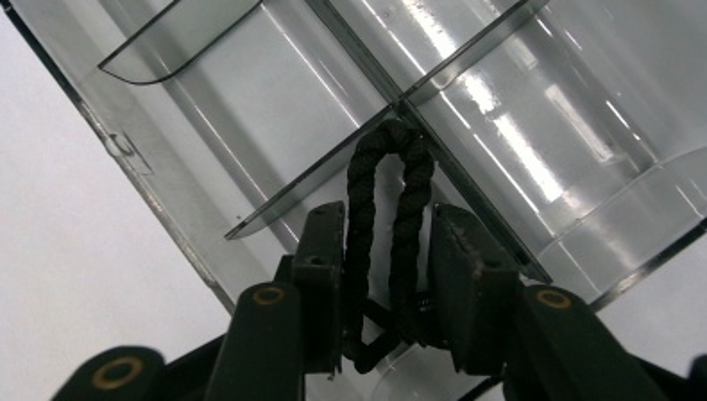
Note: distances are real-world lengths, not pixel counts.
Say how far point column 559, row 18 is from point column 561, row 131. Reply in plain English.
The distance separating point column 559, row 18 and point column 561, row 131 is roughly 3.5cm.
Please report the distance between the lens and point column 4, row 106. Reply in plain English.
Judging by eye, point column 4, row 106 is 13.5cm from the camera.
ok so point column 561, row 131 and point column 475, row 326, which one is further away from the camera in this shot
Reply in plain English.
From the camera's viewpoint, the farther of point column 561, row 131 and point column 475, row 326 is point column 561, row 131.
Looking at this photo, what's the depth of point column 559, row 18? Reply in plain English.
From where the picture was taken, point column 559, row 18 is about 12.0cm away.
Please tell me the depth of point column 643, row 104 as seen from the camera. Reply in plain English.
The z-distance from the camera to point column 643, row 104 is 11.8cm.
